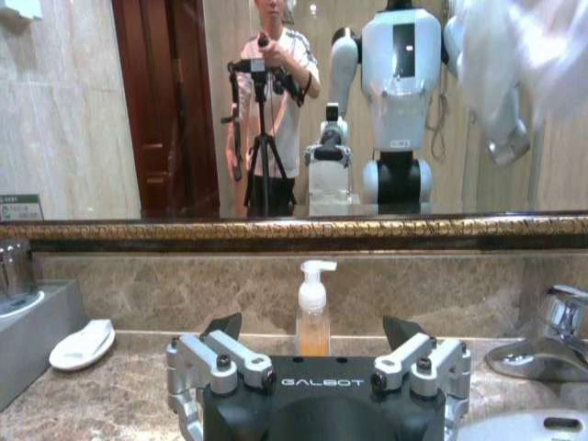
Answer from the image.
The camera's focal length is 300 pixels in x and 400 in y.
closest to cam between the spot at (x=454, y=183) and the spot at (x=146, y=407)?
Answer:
the spot at (x=146, y=407)
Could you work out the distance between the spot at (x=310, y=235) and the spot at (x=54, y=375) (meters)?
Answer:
0.473 m
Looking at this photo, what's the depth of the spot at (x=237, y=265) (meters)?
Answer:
0.550 m
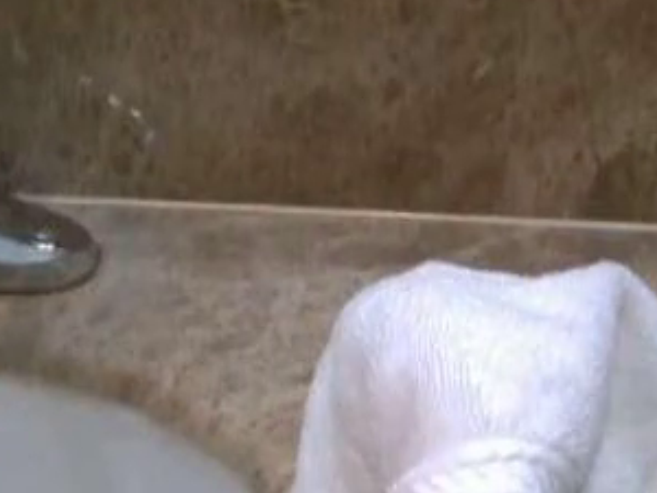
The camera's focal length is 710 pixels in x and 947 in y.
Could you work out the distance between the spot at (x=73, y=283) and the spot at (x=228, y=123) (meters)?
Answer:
0.109 m
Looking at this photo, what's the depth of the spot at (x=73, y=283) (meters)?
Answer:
0.402 m
